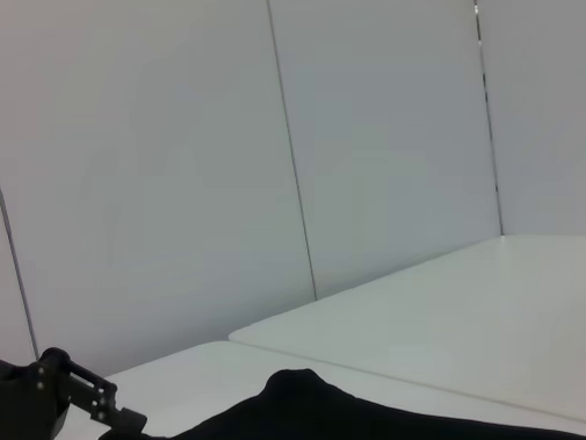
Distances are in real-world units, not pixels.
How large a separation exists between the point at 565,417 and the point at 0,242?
606 millimetres

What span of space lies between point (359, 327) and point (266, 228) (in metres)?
0.223

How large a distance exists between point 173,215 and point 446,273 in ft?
1.366

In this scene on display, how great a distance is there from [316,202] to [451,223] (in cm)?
28.2

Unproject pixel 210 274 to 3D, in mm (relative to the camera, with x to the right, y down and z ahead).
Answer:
(-111, 73, 940)

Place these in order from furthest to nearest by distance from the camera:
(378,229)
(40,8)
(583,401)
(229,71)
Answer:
1. (378,229)
2. (229,71)
3. (40,8)
4. (583,401)

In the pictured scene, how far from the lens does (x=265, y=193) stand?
981mm

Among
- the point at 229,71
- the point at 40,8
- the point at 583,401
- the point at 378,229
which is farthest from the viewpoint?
the point at 378,229

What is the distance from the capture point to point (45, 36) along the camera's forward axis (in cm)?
80.9

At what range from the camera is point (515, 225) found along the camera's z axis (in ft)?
4.008

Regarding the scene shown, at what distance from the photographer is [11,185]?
2.610ft

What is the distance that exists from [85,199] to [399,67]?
0.534 metres

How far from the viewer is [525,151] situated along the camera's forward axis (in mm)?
1173

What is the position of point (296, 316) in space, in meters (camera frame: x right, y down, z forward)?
(0.005, 0.130, 0.944)

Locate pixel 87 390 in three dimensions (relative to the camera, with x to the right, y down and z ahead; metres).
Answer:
(-0.142, 0.118, 0.485)

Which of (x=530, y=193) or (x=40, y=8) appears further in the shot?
(x=530, y=193)

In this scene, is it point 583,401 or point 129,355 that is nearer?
point 583,401

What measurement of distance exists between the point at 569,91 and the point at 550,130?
69mm

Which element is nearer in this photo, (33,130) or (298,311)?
(33,130)

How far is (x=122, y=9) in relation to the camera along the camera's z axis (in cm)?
85.7

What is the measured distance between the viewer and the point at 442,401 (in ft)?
1.900

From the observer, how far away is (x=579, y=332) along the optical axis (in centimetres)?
69.2

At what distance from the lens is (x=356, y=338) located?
2.621ft
